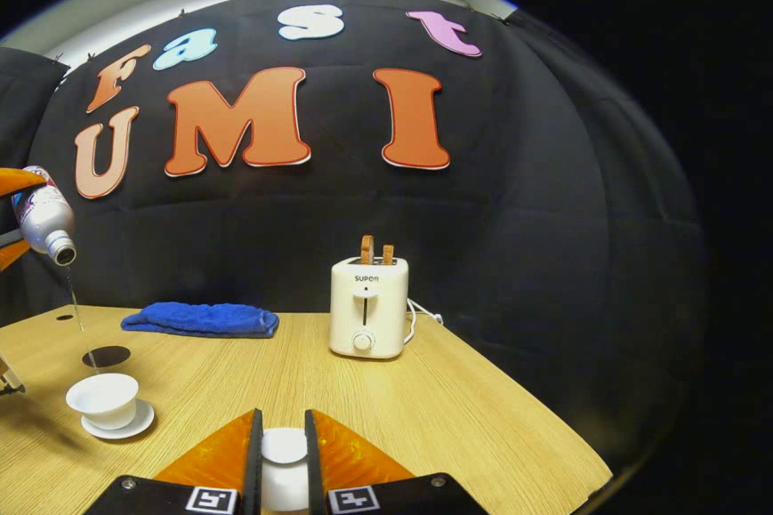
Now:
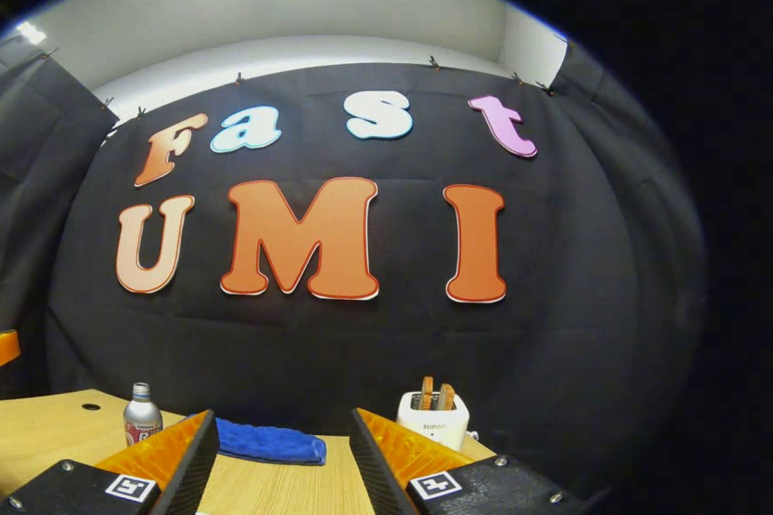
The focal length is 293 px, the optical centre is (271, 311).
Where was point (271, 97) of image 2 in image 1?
[210, 21]
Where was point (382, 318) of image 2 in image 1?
[318, 182]
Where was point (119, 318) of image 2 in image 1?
[81, 225]
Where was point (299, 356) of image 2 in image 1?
[246, 225]
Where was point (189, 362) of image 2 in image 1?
[145, 251]
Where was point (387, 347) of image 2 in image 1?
[329, 209]
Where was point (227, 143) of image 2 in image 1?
[168, 61]
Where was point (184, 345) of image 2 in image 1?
[139, 236]
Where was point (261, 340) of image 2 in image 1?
[209, 215]
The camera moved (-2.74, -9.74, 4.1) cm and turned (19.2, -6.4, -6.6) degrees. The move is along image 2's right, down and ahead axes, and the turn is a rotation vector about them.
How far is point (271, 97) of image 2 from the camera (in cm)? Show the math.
Match in image 1: (210, 21)
Lens distortion: too large to triangulate
Depth by eye ≈ 61.1 cm
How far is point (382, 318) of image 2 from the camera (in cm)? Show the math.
Match in image 1: (318, 182)
Lens distortion: too large to triangulate
Depth by eye ≈ 51.2 cm
